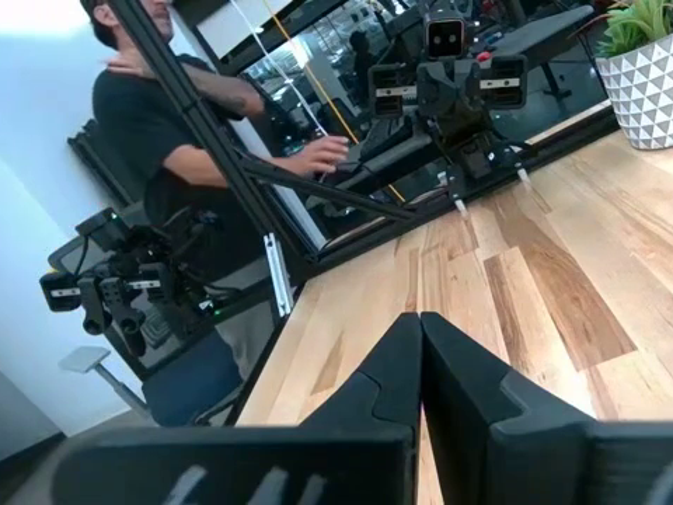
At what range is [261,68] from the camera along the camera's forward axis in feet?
11.756

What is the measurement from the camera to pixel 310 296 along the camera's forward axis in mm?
750

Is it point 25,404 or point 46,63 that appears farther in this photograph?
point 25,404

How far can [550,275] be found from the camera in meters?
0.423

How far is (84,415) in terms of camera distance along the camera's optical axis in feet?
11.293

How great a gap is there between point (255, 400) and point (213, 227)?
607 mm

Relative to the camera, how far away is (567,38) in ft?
3.214

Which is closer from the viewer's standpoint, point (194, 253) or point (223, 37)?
point (194, 253)

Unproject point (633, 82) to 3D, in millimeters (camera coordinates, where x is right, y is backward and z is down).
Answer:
(340, -490, -196)

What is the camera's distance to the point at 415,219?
0.750m

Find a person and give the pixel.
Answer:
[161, 126]

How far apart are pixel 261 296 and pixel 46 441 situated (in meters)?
3.594

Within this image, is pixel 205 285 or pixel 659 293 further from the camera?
pixel 205 285

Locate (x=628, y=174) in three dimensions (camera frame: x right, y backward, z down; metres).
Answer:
(0.342, -0.500, -0.091)

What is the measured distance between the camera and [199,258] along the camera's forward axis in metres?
0.955

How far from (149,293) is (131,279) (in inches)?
1.40

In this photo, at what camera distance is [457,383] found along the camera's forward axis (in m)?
0.069

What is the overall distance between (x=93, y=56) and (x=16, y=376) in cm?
224.9
